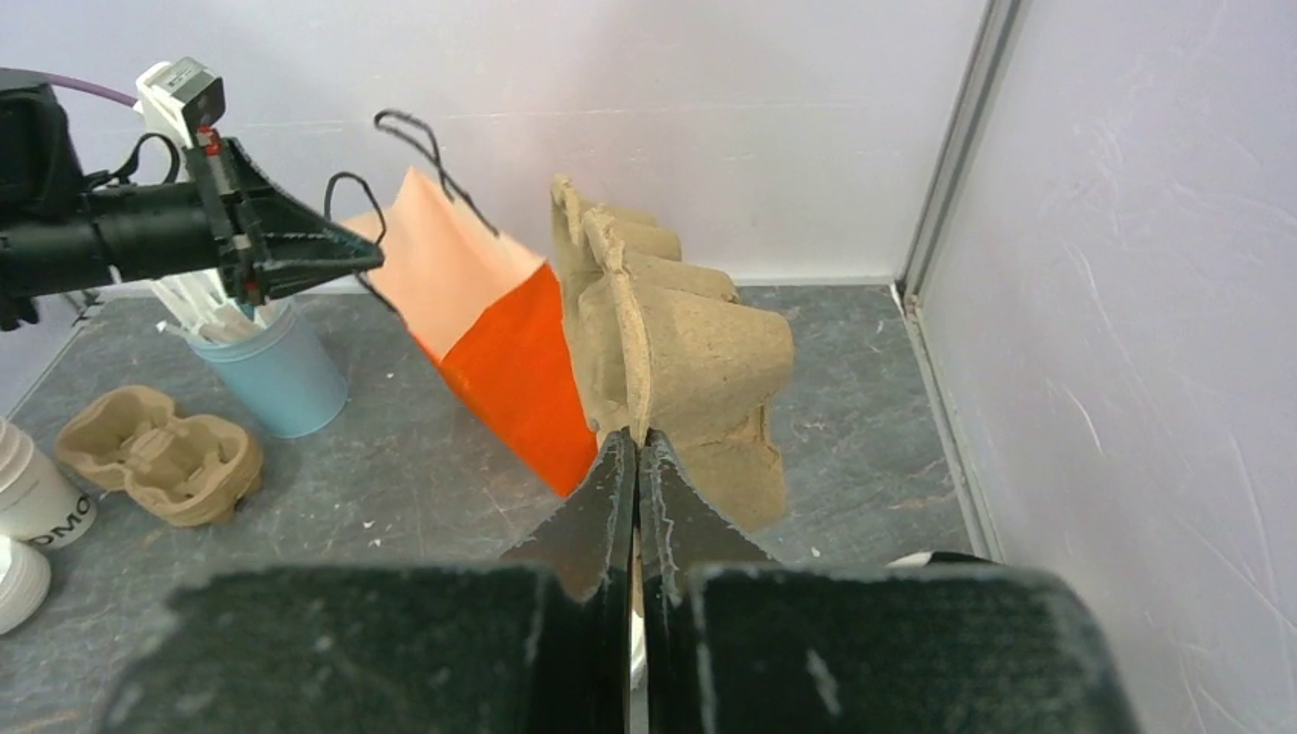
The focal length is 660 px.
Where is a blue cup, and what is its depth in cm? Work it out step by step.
Pixel: (277, 370)
Edges: (240, 399), (314, 331)
Apparent size = √((314 − 240)² + (399 − 331)²) = 100 px
Physical size ≈ 10.4 cm
Depth = focal length × physical size ÷ apparent size = 660 × 10.4 ÷ 100 = 68.6 cm
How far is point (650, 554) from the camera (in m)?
0.081
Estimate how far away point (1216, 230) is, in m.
0.391
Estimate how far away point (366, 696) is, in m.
0.029
